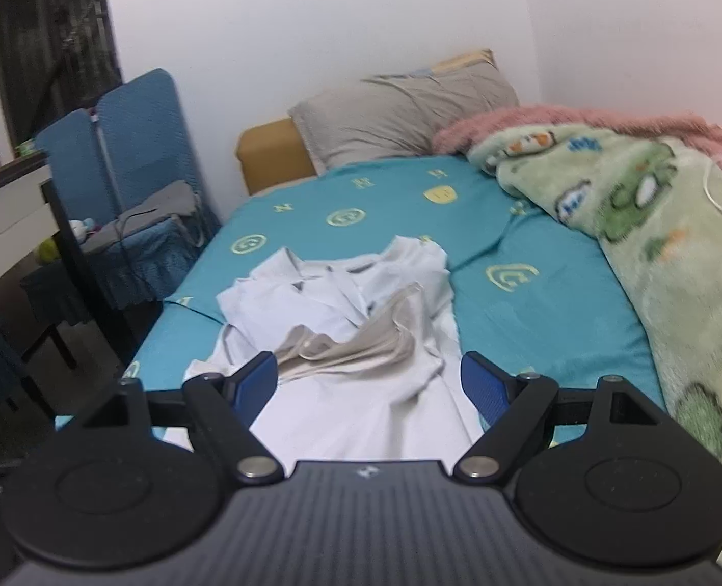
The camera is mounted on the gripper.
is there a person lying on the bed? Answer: no, nobody there
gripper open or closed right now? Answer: open
From where the camera is, is the grey pillow @ [403, 110] the more distant one compared to the spot at [416, 206]? True or false? Answer: true
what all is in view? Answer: A bed with a teal sheet, a grey pillow, a white garment, pink and green blankets, blue-covered chairs and the black gripper.
Tell me which of the green cartoon blanket @ [668, 238] and the pink blanket @ [564, 116] is more distant from the lens. Answer: pink blanket
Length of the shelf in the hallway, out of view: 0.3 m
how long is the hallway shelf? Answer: The hallway shelf is 0.3 m long.
